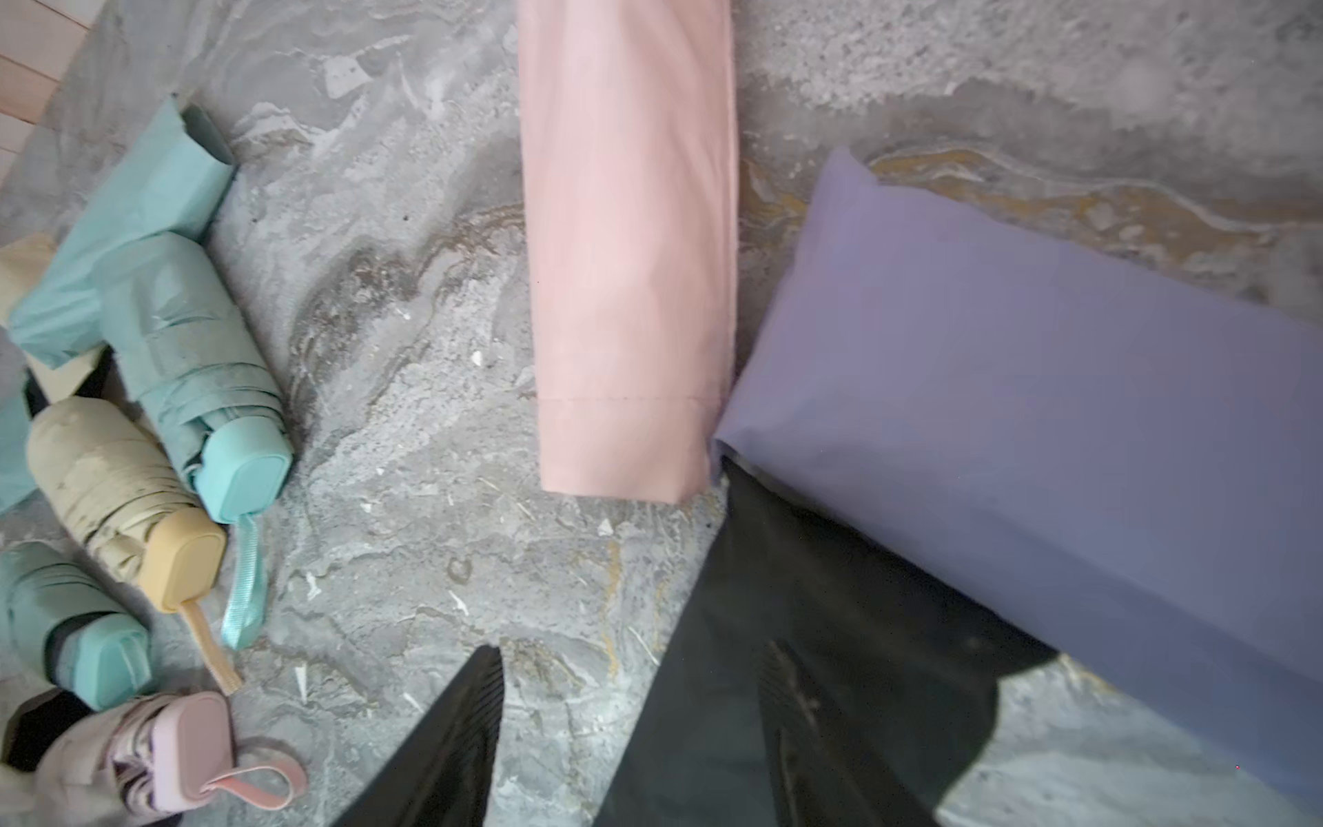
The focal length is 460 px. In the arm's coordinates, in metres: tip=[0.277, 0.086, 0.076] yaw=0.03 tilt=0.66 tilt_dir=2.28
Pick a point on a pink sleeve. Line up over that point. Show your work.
Pink sleeve: pixel (627, 67)
Going straight down, the gripper lands at: (717, 586)
Error right in the image ~ -0.014 m
Error up in the image ~ 0.136 m
Image right, in the arm's axes = (cos(yaw), sin(yaw)) = (cos(0.03), sin(0.03)) = (1.000, 0.030)
Image up, in the arm's axes = (-sin(yaw), cos(yaw)) = (-0.030, 1.000)
Move = error right * image right + error up * image up = -0.014 * (1.000, 0.030) + 0.136 * (-0.030, 1.000) = (-0.018, 0.136) m
Goal = tip + move = (0.277, 0.086) + (-0.018, 0.136) = (0.259, 0.222) m
Distance to move = sqrt((-0.018)**2 + 0.136**2) = 0.137 m
Already lined up (within 0.02 m)? 0.137 >= 0.02, so no
